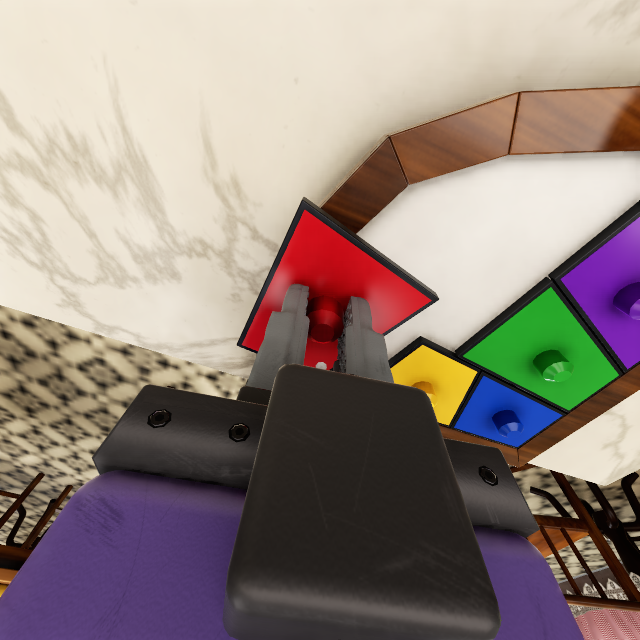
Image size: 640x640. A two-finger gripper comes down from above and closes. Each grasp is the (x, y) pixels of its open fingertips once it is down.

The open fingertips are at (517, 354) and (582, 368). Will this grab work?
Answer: Yes

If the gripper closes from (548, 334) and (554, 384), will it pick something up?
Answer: Yes

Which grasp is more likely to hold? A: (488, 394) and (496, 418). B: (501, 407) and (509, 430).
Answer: B

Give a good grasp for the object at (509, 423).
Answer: [[472, 427], [541, 410]]

